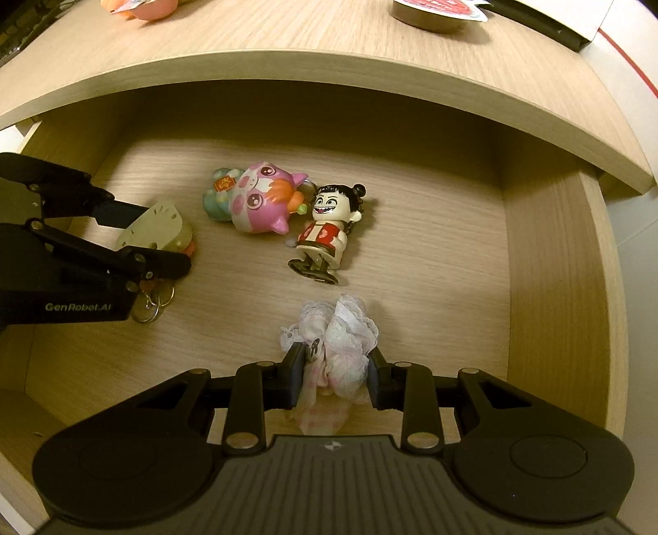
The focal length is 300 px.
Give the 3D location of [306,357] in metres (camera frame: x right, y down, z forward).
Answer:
(-0.012, 0.033, 0.124)

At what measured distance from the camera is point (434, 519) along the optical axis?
3.5 cm

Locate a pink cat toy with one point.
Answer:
[255,198]

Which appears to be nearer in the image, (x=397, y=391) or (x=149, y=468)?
(x=149, y=468)

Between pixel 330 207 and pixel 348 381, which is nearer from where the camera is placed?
pixel 348 381

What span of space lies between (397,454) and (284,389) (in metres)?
0.047

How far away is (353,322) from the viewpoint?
0.128 meters

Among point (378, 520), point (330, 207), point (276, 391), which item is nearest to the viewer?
point (378, 520)

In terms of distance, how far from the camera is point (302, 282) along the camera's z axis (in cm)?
18.3

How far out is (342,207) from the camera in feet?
0.566

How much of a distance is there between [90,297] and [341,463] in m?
0.134

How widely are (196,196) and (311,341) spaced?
0.482ft

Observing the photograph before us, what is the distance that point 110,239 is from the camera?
185 mm

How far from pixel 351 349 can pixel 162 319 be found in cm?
12.3

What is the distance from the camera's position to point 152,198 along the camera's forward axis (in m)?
0.202

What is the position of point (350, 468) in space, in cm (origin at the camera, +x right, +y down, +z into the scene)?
(0.3, 3.5, 4.9)

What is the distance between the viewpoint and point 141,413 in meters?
0.058

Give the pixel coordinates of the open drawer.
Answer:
(547, 255)

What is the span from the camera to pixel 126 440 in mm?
47
